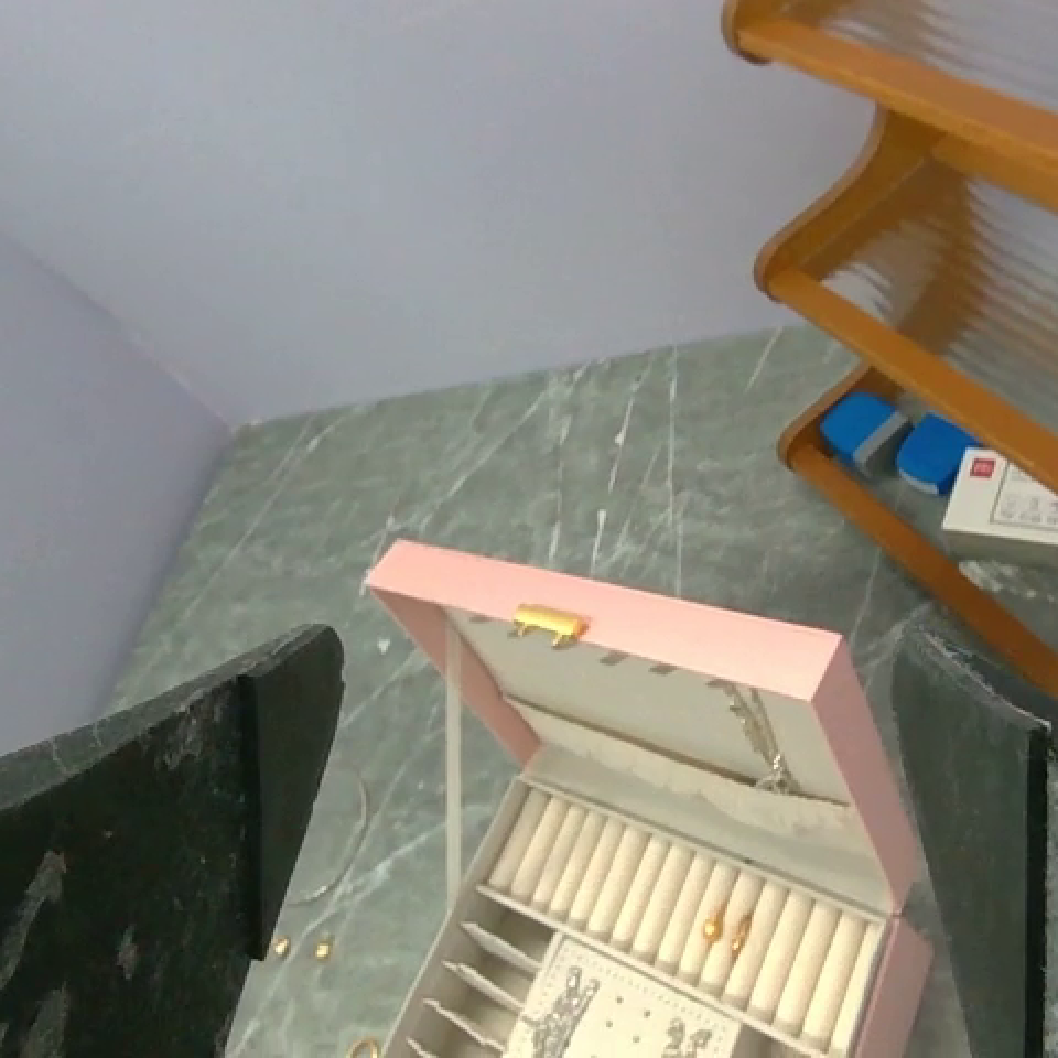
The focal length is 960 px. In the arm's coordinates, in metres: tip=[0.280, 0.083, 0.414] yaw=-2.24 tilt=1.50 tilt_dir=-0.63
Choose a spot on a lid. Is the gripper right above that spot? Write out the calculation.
Lid: at (560, 684)
Spot straight below the gripper: (1000, 1021)
Gap right in the image ~ -0.165 m
Gap up in the image ~ 0.142 m
Image right, in the arm's axes = (cos(yaw), sin(yaw)) = (cos(-2.24), sin(-2.24)) = (-0.620, -0.784)
Image up, in the arm's axes = (-sin(yaw), cos(yaw)) = (0.784, -0.620)
Move = gap right * image right + gap up * image up = -0.165 * (-0.620, -0.784) + 0.142 * (0.784, -0.620) = (0.214, 0.041) m
Goal = tip + move = (0.280, 0.083) + (0.214, 0.041) = (0.494, 0.124) m
Length of the move = sqrt(0.214**2 + 0.041**2) = 0.218 m
Lined up (within 0.02 m)? 0.218 >= 0.02, so no
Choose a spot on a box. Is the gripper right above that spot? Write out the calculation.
Box: at (677, 924)
Spot straight below the gripper: (1000, 1021)
Gap right in the image ~ -0.138 m
Gap up in the image ~ 0.042 m
Image right, in the arm's axes = (cos(yaw), sin(yaw)) = (cos(-2.24), sin(-2.24)) = (-0.620, -0.784)
Image up, in the arm's axes = (-sin(yaw), cos(yaw)) = (0.784, -0.620)
Move = gap right * image right + gap up * image up = -0.138 * (-0.620, -0.784) + 0.042 * (0.784, -0.620) = (0.118, 0.082) m
Goal = tip + move = (0.280, 0.083) + (0.118, 0.082) = (0.398, 0.165) m
Length of the move = sqrt(0.118**2 + 0.082**2) = 0.144 m
Lined up (within 0.02 m)? 0.144 >= 0.02, so no
